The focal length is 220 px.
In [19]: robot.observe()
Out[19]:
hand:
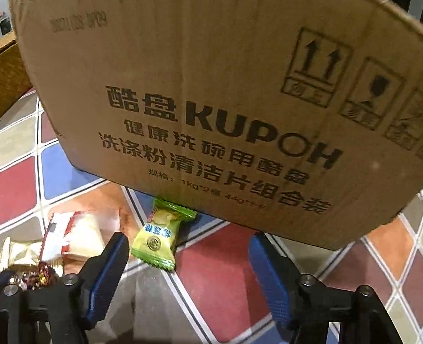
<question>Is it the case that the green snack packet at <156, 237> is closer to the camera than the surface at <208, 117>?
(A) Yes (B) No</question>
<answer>B</answer>
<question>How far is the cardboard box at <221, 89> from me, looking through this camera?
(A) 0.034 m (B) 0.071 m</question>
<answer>B</answer>
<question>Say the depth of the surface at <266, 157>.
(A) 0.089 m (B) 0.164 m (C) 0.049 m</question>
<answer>A</answer>
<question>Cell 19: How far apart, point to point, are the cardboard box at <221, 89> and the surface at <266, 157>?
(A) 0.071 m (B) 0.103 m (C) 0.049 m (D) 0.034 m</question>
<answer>D</answer>
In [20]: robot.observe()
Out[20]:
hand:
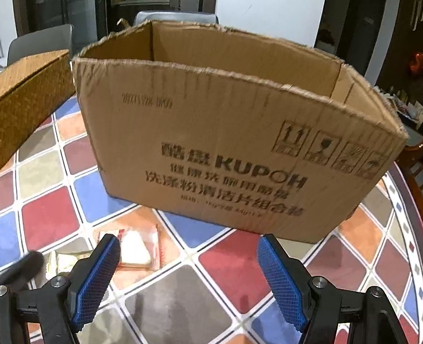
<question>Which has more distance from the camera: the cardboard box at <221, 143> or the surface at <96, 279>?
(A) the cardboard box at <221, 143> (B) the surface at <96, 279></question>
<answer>A</answer>
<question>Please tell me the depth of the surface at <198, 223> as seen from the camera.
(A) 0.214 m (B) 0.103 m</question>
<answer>A</answer>
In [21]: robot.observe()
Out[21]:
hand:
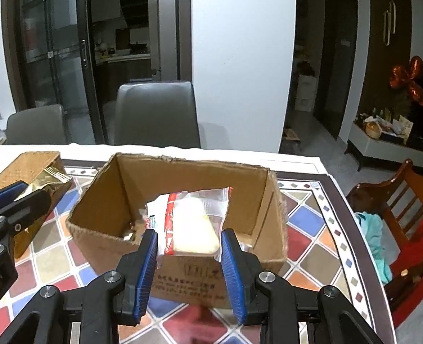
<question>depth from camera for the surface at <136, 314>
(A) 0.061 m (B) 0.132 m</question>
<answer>A</answer>
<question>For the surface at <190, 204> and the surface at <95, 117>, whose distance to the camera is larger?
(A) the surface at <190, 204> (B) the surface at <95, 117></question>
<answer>B</answer>
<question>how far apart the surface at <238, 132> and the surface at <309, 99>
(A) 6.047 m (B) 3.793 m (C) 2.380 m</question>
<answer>C</answer>
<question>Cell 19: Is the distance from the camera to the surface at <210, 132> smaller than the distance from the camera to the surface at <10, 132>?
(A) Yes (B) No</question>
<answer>A</answer>
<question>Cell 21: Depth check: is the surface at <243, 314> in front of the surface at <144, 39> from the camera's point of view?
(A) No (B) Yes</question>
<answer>B</answer>
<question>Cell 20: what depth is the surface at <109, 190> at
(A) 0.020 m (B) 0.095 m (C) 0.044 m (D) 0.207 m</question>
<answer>D</answer>
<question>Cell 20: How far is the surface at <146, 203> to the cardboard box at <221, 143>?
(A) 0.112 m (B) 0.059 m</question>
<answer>A</answer>
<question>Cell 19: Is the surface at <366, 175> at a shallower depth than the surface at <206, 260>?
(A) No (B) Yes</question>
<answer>B</answer>
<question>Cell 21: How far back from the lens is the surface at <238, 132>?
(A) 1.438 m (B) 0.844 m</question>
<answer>A</answer>
